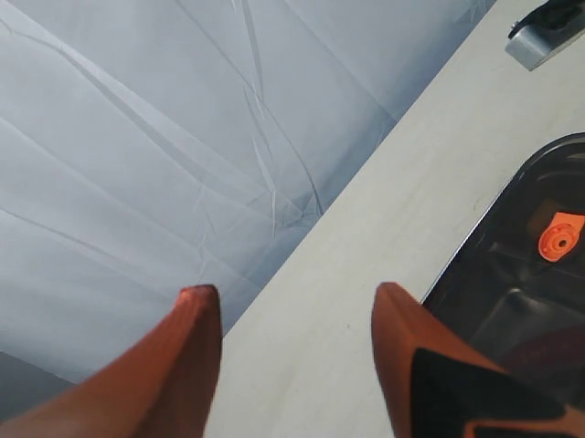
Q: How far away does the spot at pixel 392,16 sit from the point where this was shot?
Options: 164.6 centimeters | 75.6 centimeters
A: 75.6 centimeters
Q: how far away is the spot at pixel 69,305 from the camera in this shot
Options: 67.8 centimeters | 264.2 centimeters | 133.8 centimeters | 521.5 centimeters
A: 67.8 centimeters
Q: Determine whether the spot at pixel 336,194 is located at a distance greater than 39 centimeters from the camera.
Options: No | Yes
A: Yes
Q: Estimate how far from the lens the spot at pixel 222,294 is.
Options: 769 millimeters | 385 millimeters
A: 769 millimeters
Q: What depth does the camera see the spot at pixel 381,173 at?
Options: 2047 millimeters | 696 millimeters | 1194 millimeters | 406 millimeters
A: 696 millimeters
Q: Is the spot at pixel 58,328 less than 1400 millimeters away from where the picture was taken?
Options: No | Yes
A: Yes
